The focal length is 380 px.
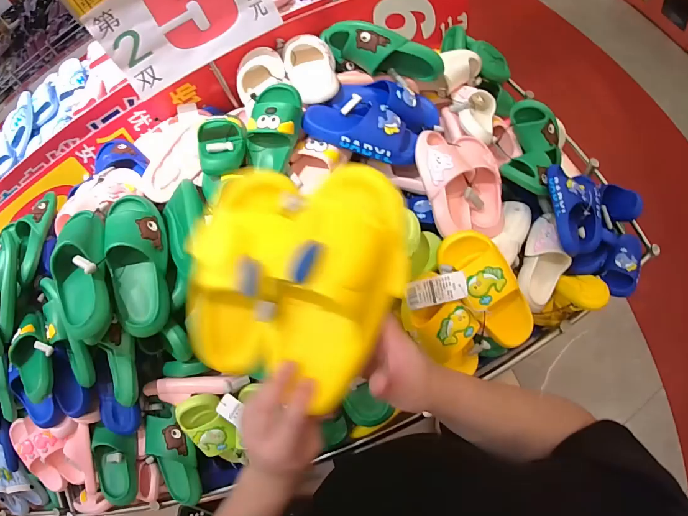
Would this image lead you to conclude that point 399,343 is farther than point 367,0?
No

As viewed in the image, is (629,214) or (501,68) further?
(501,68)

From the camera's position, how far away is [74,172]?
0.703 meters

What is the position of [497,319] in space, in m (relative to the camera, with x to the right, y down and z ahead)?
(0.246, 0.100, 0.569)

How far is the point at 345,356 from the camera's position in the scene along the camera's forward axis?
0.327m

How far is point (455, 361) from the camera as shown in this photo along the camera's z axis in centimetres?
60.7

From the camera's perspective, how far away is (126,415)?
56.8 centimetres

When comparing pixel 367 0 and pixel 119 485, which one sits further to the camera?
pixel 367 0

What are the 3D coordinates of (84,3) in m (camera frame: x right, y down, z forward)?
(-0.397, -0.400, 0.391)

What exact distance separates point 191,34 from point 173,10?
59mm

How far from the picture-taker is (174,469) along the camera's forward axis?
1.890 feet

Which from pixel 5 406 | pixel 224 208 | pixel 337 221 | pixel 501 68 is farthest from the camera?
pixel 501 68

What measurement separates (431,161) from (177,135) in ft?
1.531

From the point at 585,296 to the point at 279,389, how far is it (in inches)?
22.07

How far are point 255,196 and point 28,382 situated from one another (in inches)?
20.91

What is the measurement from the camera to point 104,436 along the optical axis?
1.833 ft

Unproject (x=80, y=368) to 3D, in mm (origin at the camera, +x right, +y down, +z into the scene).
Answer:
(-428, 193, 502)

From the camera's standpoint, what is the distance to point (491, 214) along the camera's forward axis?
63.9 cm

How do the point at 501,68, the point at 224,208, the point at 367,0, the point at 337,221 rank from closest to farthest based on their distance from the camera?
1. the point at 337,221
2. the point at 224,208
3. the point at 367,0
4. the point at 501,68

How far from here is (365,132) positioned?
59.9cm

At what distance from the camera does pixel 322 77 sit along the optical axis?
64.5 cm

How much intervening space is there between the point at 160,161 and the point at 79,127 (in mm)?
252

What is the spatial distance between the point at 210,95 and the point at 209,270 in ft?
1.836
